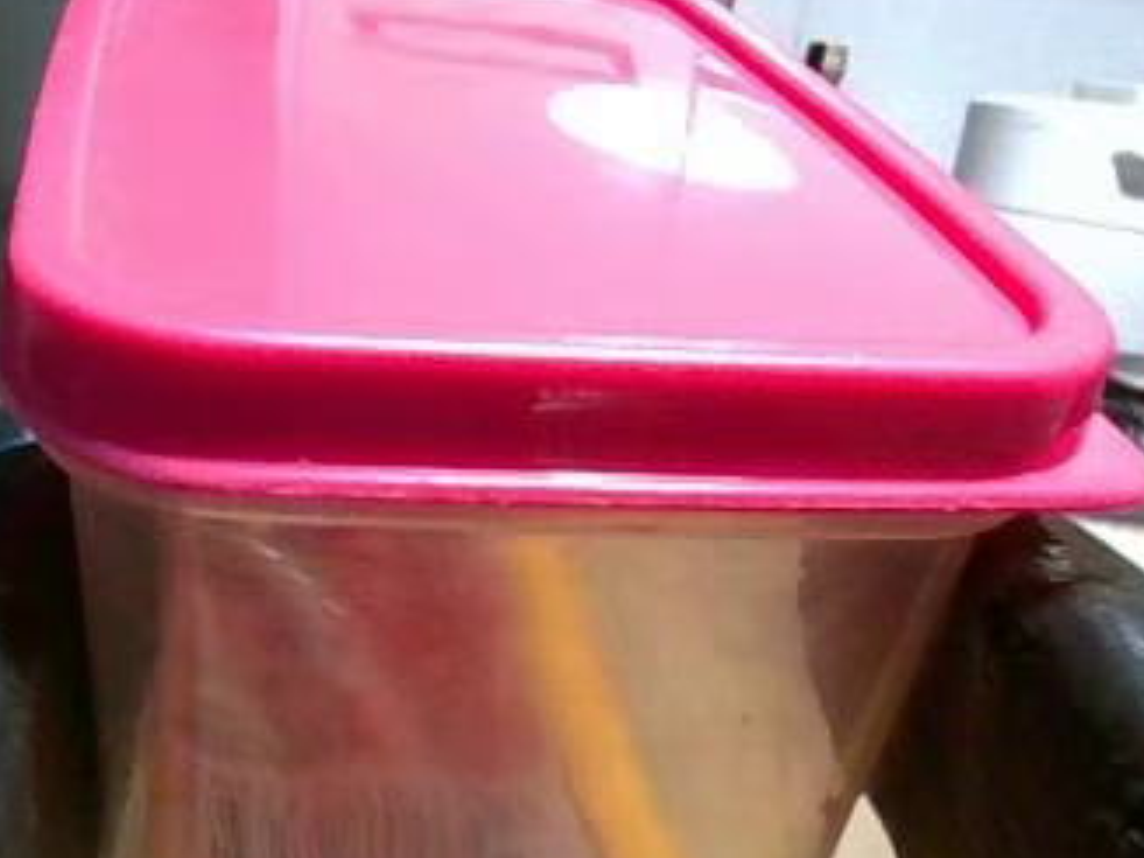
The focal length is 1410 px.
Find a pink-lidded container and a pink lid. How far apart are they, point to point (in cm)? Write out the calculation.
Pink-lidded container: pixel (537, 400), depth ≈ 6.6 cm
Pink lid: pixel (390, 225), depth ≈ 7.8 cm
Offset in the image plane ≈ 1.2 cm
Depth offset = 7.8 − 6.6 = 1.2 cm
Straight-line distance = √(offset in the image plane² + depth offset²) = √(1.2² + 1.2²) = 1.7 cm
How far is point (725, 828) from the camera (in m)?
0.090
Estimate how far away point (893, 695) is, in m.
0.084
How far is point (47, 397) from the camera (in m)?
0.067
